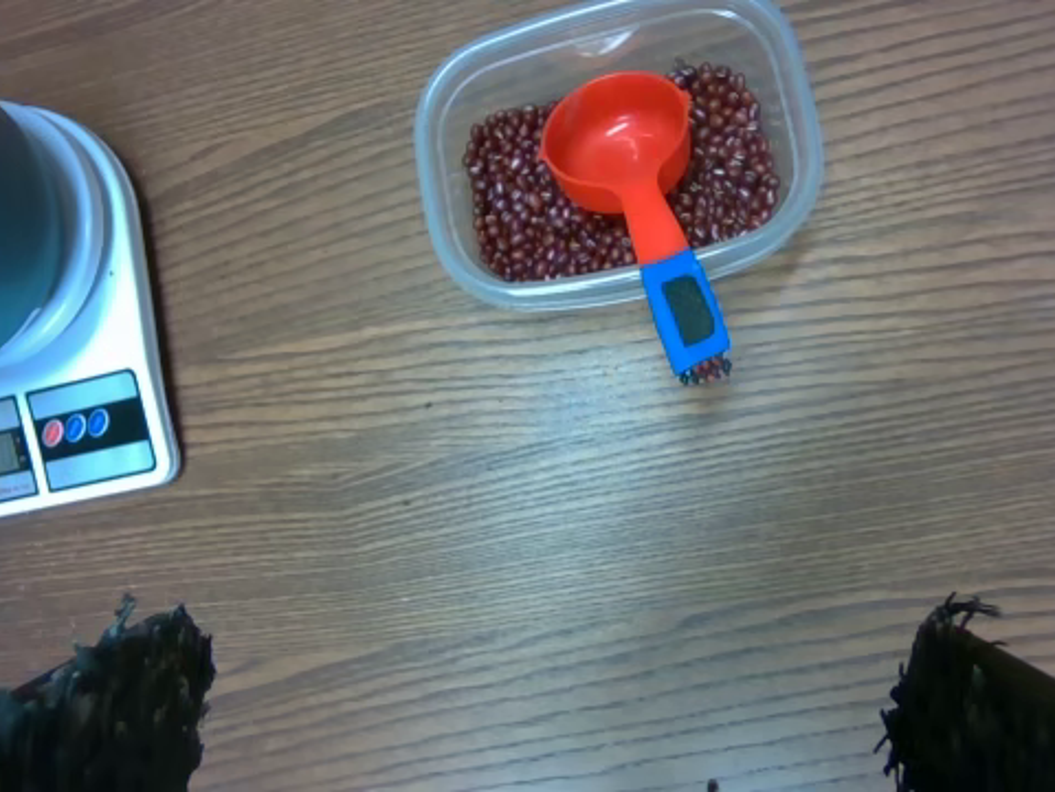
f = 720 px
Query: After turning the picture upside down, would the blue handle at column 689, row 317 end up nearer the top edge than the scoop at column 616, row 141?
A: yes B: no
Result: A: yes
Query: Suppose you trimmed away the right half of the picture. Would most of the blue handle at column 689, row 317 remain?
A: yes B: no
Result: B: no
